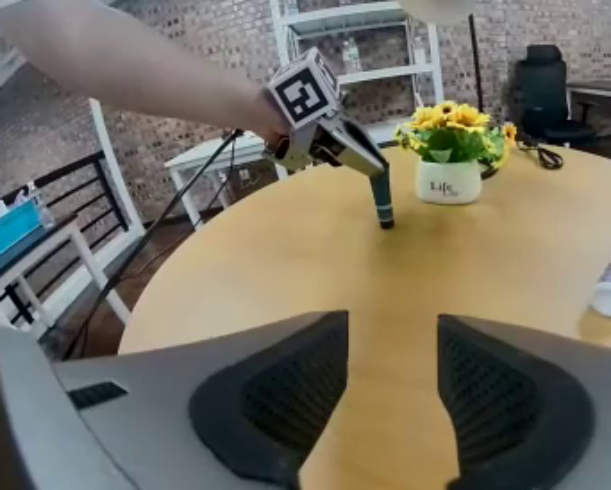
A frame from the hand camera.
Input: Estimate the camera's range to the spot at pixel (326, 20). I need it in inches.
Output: The spot at pixel (326, 20) sits about 55.0 inches away.
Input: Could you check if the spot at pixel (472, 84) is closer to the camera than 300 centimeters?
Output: yes
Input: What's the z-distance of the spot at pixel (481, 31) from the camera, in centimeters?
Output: Looks like 150.7 centimeters.
